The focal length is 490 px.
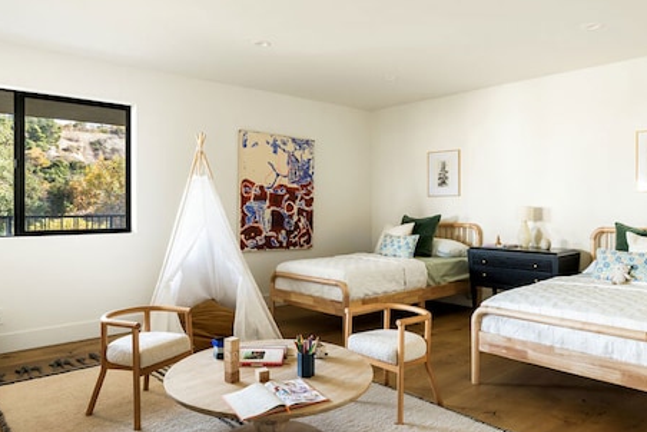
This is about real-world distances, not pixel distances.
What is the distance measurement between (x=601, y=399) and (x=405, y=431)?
57.9 inches

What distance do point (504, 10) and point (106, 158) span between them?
3.76 meters

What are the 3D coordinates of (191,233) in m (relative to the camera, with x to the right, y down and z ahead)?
(-1.17, 0.16, 4.32)

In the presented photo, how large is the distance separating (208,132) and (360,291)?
2447mm

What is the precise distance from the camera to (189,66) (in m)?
4.92

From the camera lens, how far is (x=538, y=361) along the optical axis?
313 centimetres

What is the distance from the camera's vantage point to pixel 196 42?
4.22m

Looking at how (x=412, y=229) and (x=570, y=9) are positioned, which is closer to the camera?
(x=570, y=9)

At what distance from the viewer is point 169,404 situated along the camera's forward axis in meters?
3.07

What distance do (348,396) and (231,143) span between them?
4.02 m

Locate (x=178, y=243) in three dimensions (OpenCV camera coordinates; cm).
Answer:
(-128, 25, 429)

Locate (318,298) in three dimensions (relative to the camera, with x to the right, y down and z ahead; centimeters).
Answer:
(-5, 80, 471)

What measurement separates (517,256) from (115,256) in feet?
13.2

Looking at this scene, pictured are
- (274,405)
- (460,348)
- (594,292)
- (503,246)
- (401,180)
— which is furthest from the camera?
(401,180)

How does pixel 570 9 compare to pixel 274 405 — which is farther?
pixel 570 9

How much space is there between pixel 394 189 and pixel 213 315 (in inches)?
136

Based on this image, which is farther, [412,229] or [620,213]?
[412,229]

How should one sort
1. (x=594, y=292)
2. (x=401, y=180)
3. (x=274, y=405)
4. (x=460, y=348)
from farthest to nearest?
(x=401, y=180) > (x=460, y=348) > (x=594, y=292) > (x=274, y=405)

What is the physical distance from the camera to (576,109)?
521 centimetres

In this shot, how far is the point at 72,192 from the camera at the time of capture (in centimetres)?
465

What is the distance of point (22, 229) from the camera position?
4309 millimetres

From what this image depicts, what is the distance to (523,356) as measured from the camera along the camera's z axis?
3.21 meters

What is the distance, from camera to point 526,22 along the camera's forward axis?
3.86 metres
